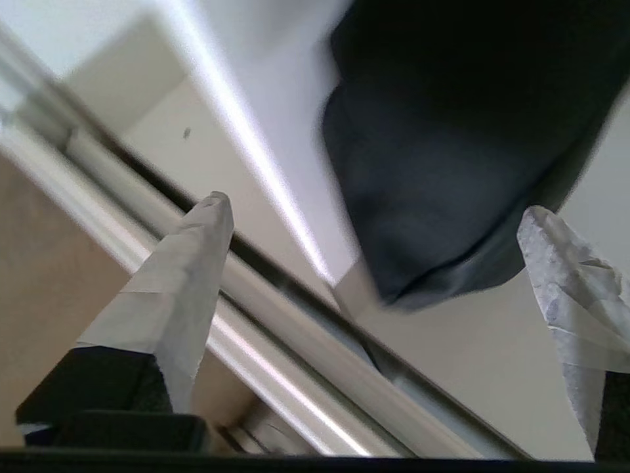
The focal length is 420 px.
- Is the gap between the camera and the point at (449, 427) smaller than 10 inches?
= no
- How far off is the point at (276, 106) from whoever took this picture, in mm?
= 187
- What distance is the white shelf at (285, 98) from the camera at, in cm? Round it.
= 19
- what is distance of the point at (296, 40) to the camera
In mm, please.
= 176
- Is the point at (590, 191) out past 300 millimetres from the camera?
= yes
